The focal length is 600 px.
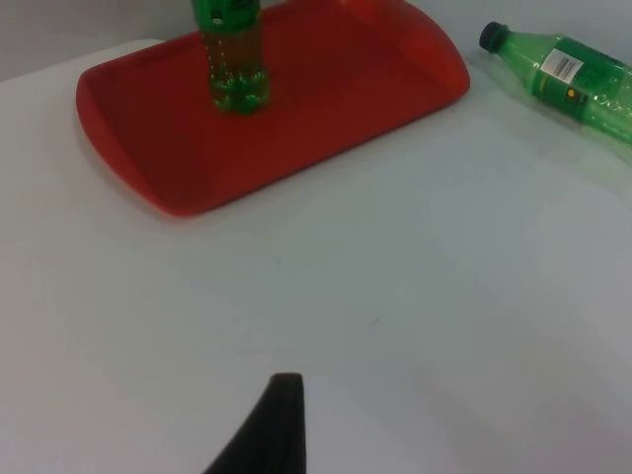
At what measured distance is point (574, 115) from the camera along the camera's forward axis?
23.16 inches

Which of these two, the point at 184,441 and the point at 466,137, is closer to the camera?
the point at 184,441

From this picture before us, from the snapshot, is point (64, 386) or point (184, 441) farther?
point (64, 386)

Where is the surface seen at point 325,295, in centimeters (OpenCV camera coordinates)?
(0.4, 3.7, 47.3)

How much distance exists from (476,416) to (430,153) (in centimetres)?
26.5

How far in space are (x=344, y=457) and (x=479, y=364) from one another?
0.388 ft

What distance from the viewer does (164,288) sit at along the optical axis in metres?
0.48

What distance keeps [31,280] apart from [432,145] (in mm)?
374

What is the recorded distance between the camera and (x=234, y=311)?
0.47m

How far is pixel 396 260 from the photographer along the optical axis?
1.626ft

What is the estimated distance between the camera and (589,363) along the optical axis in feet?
1.42

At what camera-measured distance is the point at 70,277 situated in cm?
48.8

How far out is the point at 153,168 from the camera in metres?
0.56

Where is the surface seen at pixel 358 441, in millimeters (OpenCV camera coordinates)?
(25, 127, 398)

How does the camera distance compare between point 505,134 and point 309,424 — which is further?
point 505,134

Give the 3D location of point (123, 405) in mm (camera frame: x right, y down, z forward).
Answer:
(-134, 108, 417)

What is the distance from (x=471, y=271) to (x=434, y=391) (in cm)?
11.3

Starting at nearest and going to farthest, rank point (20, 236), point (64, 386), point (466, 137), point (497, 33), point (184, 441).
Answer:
1. point (184, 441)
2. point (64, 386)
3. point (20, 236)
4. point (466, 137)
5. point (497, 33)

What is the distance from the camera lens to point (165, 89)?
0.64m

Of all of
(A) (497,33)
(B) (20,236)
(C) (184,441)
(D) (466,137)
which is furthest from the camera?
(A) (497,33)

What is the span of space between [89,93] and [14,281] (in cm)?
21.6

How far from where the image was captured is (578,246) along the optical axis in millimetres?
503

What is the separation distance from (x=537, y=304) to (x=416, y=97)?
0.27 meters
